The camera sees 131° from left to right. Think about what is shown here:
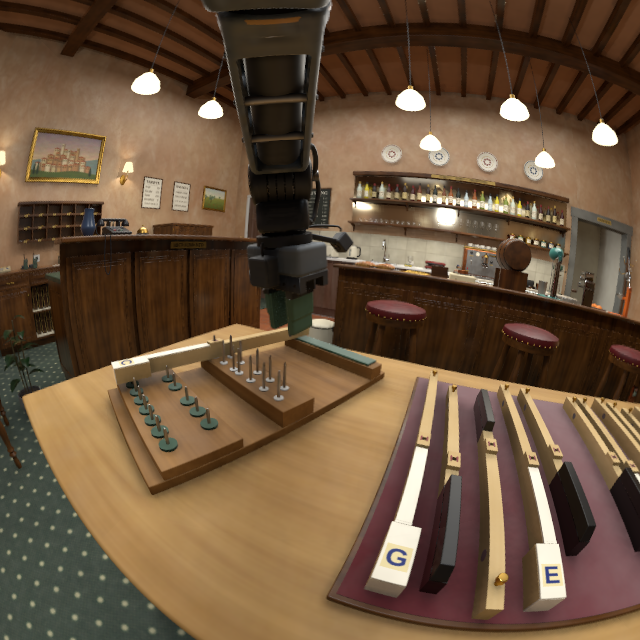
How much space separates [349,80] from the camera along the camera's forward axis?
339.1 cm

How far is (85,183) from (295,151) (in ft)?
13.354

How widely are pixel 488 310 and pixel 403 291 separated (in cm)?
61.6

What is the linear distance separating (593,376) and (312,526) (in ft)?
7.719

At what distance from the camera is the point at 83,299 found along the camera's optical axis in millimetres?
1248

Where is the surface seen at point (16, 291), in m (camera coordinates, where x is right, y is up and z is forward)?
(-3.115, 0.292, 1.641)

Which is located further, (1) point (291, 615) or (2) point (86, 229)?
(2) point (86, 229)

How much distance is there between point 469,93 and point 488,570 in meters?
5.341

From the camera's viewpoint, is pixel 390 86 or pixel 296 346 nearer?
pixel 296 346

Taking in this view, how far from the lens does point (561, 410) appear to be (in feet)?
1.063

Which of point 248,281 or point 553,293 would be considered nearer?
point 553,293

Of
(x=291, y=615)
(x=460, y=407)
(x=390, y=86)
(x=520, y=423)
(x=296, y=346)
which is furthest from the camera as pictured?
(x=390, y=86)

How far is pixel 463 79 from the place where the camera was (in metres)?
2.619

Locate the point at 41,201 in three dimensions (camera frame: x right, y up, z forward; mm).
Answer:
(-3215, 1368, 1868)

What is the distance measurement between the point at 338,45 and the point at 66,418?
4084 millimetres

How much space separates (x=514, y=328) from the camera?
48.09 inches

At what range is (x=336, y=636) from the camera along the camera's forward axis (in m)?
0.088

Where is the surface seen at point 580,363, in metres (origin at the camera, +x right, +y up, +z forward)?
(1.876, -0.313, 1.382)

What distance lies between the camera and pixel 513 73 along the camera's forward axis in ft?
6.922

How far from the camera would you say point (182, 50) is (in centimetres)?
230.1

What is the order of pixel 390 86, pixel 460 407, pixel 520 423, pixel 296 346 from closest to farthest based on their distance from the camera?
pixel 520 423 → pixel 460 407 → pixel 296 346 → pixel 390 86

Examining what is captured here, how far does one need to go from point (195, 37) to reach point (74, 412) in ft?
14.707

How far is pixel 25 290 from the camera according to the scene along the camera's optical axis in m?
1.743
